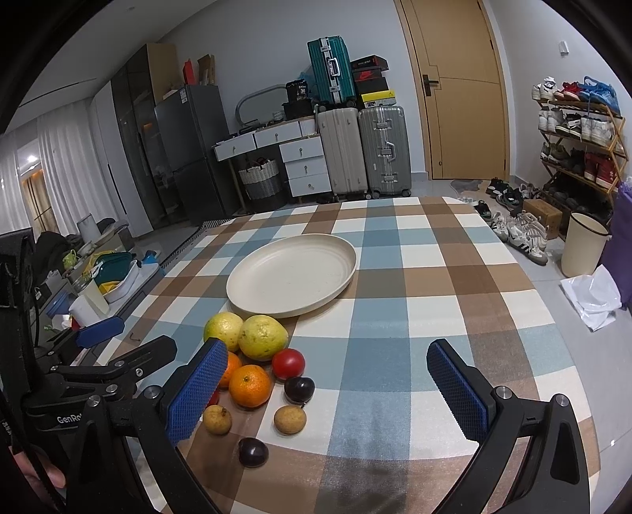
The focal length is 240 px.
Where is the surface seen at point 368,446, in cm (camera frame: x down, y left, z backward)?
(13.8, -3.3, -15.8)

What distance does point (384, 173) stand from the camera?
1787 millimetres

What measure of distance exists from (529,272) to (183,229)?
3197mm

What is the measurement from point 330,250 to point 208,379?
0.333m

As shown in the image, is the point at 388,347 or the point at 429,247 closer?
the point at 388,347

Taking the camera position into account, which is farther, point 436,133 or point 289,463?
point 436,133

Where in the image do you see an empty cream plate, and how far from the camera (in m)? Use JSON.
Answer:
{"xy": [292, 273], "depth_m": 0.377}

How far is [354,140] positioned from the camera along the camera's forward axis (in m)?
1.695

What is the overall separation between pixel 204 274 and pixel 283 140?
176.0 centimetres

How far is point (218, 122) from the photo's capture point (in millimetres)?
2045

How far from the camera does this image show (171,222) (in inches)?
106.61

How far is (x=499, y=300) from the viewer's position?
9.88 inches

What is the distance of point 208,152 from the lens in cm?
197.0

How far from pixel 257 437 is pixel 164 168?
3.133m

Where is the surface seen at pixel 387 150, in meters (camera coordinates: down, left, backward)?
(-0.953, -0.461, -1.669)

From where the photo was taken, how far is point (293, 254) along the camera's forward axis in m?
0.424

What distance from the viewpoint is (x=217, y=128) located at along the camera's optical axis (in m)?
2.041

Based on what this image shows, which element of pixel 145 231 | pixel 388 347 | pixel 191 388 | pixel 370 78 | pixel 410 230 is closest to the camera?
pixel 191 388
